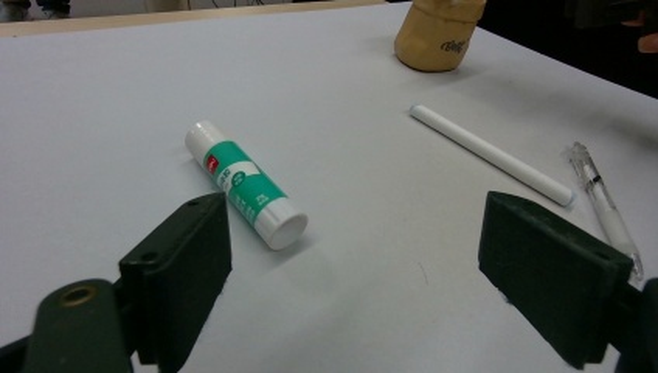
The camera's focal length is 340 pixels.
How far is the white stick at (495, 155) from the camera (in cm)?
26.3
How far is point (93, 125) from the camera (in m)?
0.234
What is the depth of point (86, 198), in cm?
18.7
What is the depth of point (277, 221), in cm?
17.0
